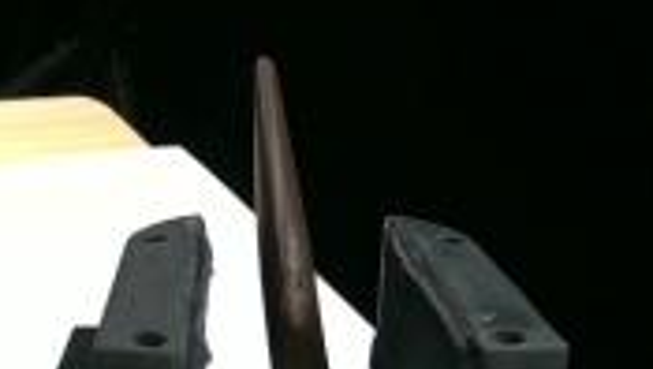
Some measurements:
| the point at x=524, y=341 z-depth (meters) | 0.08 |
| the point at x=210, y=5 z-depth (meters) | 1.46 |
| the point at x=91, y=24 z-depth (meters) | 1.47 |
